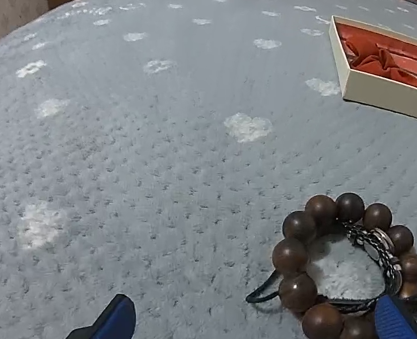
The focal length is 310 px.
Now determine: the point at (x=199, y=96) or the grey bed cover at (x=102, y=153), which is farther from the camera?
The point at (x=199, y=96), it's more distant.
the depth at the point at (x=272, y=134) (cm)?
Roughly 24.9cm.
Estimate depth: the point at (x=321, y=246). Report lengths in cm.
Close to 16.9cm.
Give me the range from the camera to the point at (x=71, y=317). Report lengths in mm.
The point at (x=71, y=317) sits about 139mm away.
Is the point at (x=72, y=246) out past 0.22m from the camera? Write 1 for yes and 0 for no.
0
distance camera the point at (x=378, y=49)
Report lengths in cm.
Its depth is about 31.0cm.
